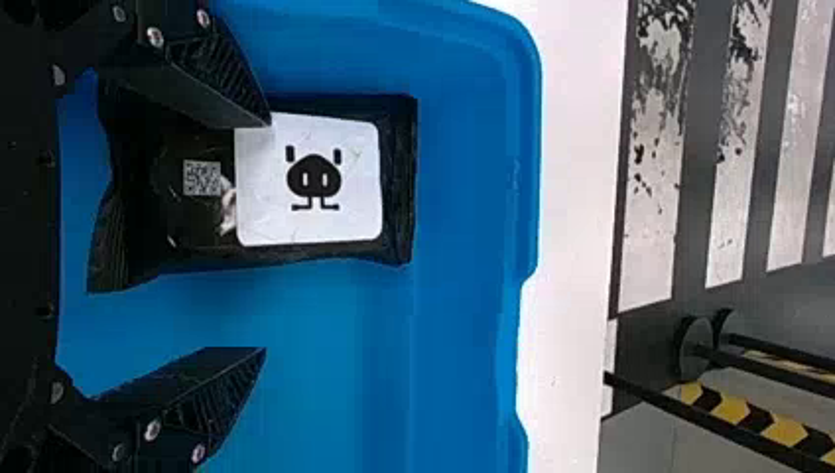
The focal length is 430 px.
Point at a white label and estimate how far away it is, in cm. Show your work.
Pixel: (308, 158)
Opposite edges: (238, 180), (379, 175)
Span in the image = sqrt((379 - 238)**2 + (180 - 175)**2) = 141 px
Actual span ~ 6.6 cm
Depth = focal length * actual span / span in the image = 430 * 6.6 / 141 = 20.1 cm
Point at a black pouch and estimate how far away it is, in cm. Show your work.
Pixel: (290, 192)
Opposite edges: (111, 186), (412, 202)
Span in the image = sqrt((412 - 111)**2 + (202 - 186)**2) = 301 px
Actual span ~ 13.2 cm
Depth = focal length * actual span / span in the image = 430 * 13.2 / 301 = 18.9 cm
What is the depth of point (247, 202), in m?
0.175
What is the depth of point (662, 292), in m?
1.895
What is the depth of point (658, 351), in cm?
194.2
